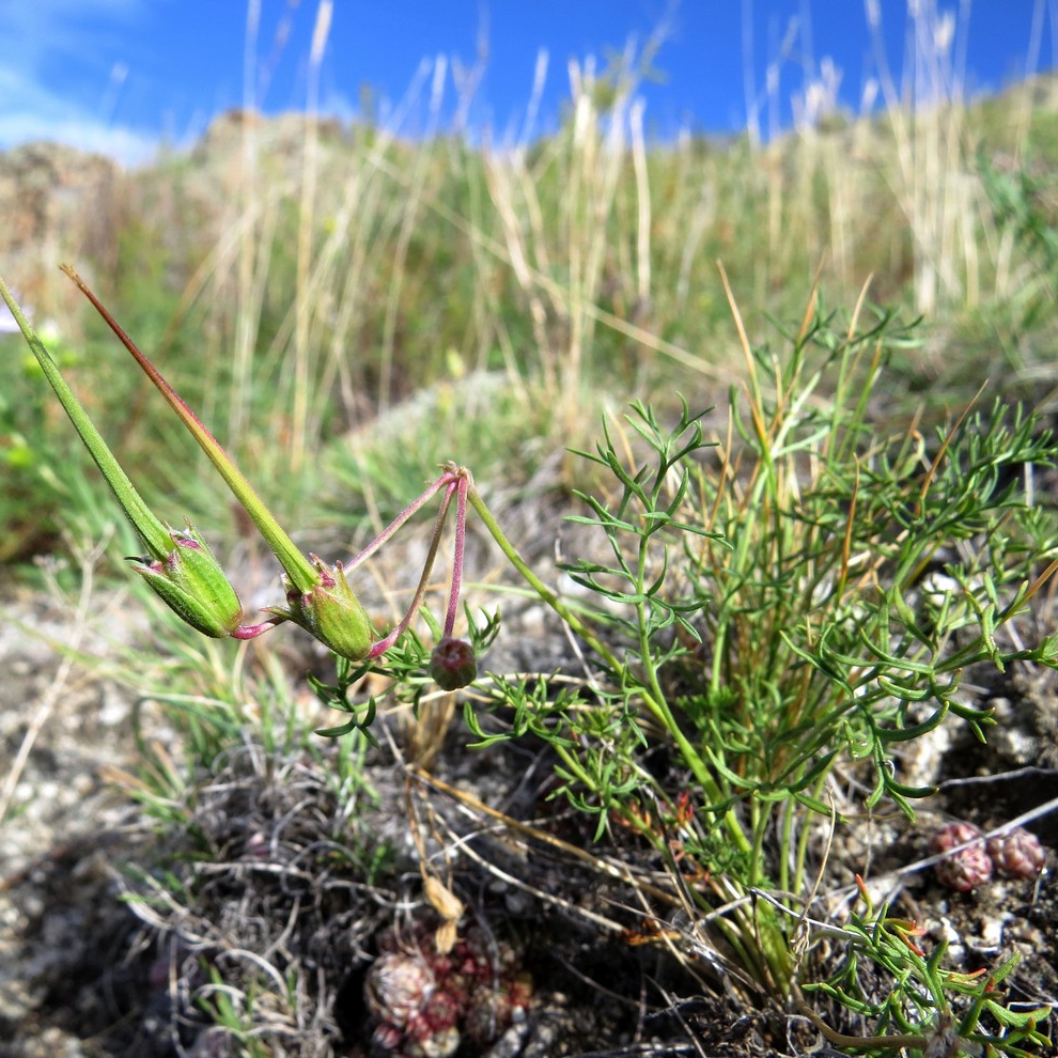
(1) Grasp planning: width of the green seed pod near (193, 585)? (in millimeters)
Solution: 6
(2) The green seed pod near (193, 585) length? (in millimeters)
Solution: 11
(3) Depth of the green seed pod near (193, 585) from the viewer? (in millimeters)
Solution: 90
